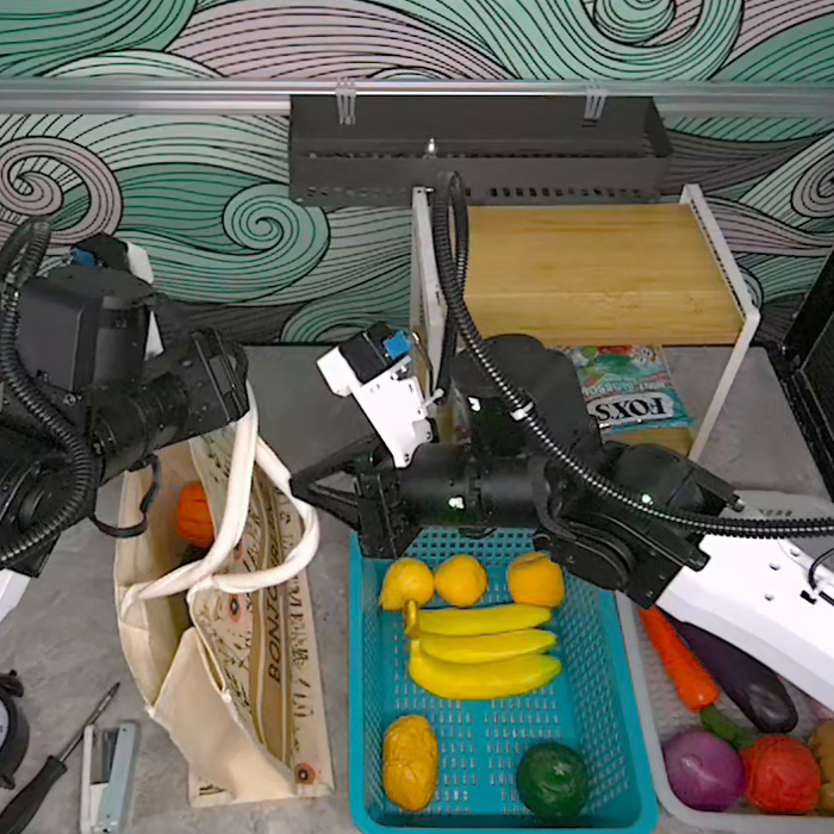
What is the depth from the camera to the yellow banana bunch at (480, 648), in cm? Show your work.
Physical size ≈ 15.1 cm
Opposite edges: (408, 648), (552, 648)
Size in the image = 552 - 408 = 144 px
Focal length ≈ 870 px
Distance from the camera = focal length * physical size / size in the image = 870 * 15.1 / 144 = 91.2 cm
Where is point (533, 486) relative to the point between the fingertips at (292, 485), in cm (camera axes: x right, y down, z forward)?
15.4, -0.8, -11.7
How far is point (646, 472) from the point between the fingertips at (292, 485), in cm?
26.0
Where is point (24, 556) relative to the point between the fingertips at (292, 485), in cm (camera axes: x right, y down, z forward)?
-11.0, 1.5, -24.0
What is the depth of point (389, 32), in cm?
92.7
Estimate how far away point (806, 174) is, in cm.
107.3
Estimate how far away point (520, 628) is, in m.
0.924
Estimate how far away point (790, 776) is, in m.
0.778
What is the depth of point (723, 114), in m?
1.013
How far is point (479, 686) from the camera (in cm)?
88.7
